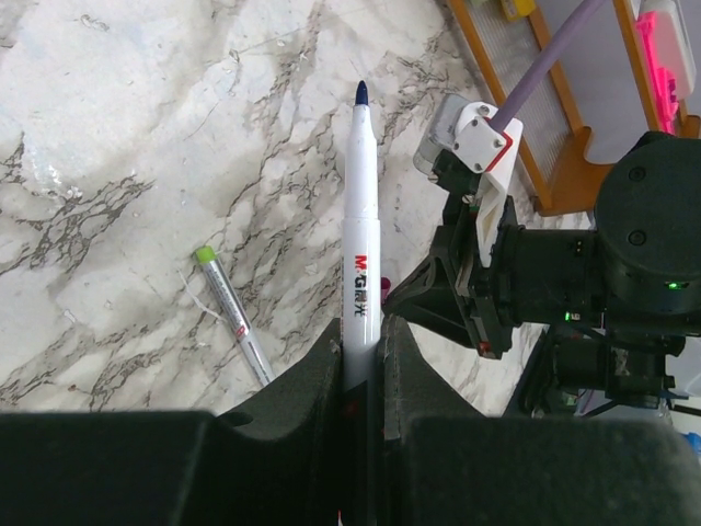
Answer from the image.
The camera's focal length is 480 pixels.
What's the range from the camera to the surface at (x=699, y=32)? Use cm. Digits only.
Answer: 54.2
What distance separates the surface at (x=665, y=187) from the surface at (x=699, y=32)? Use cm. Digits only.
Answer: 54.4
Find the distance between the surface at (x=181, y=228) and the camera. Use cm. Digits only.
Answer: 27.4
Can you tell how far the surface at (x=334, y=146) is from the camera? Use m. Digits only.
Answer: 0.359
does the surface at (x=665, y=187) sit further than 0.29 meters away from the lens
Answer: No.
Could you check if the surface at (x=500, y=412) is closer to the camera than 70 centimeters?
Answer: Yes.
